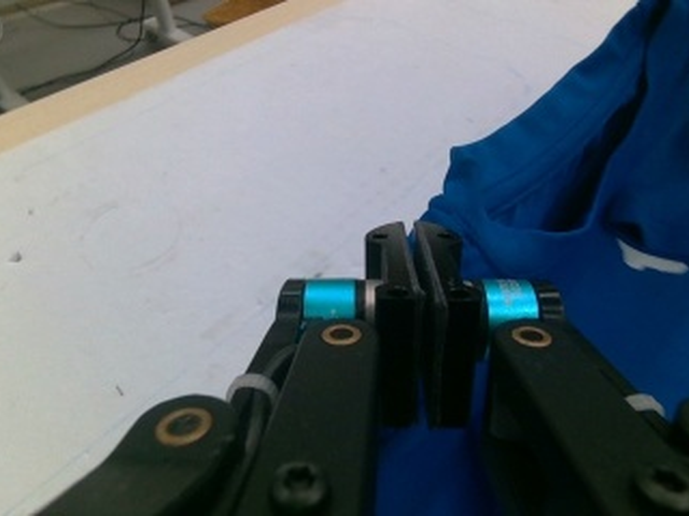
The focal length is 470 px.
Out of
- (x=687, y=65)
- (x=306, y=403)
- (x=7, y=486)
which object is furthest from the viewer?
(x=687, y=65)

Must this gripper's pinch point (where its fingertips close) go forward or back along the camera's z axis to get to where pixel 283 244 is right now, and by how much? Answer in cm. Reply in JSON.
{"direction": "forward", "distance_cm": 12.7}

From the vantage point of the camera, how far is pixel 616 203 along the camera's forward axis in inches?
8.89

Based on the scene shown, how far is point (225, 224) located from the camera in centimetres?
24.8

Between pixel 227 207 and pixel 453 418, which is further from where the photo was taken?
pixel 227 207

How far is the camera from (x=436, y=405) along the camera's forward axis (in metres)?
0.085

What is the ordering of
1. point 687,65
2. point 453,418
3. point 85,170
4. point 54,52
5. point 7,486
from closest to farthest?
point 453,418, point 7,486, point 687,65, point 85,170, point 54,52

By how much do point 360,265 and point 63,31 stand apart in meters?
2.140

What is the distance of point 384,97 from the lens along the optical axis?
1.054ft

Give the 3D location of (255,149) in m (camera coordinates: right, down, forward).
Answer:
(-0.054, -0.066, 0.288)

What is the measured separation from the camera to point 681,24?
18.3cm

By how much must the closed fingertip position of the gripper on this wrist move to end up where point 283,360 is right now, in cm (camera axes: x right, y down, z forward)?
(-2.6, 1.5, -3.3)

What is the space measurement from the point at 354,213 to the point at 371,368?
0.614 ft

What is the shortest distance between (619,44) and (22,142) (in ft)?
1.100

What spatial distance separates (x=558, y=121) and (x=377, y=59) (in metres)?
0.204

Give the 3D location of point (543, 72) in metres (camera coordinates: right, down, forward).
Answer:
(0.148, -0.139, 0.339)

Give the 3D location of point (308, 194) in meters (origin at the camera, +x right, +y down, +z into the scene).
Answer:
(-0.019, -0.035, 0.260)

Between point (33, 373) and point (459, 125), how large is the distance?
0.261 metres

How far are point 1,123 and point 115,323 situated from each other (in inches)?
7.78

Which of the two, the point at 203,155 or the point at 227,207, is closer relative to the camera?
the point at 227,207

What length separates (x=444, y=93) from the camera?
32.2 cm

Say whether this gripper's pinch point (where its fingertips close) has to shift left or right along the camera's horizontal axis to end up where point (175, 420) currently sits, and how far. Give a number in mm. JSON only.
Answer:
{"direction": "left", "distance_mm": 37}

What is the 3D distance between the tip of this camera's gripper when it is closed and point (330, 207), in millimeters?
147

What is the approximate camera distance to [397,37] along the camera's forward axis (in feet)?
1.241

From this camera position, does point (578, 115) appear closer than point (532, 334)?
No

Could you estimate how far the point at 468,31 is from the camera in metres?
0.383

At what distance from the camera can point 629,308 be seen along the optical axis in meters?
0.202
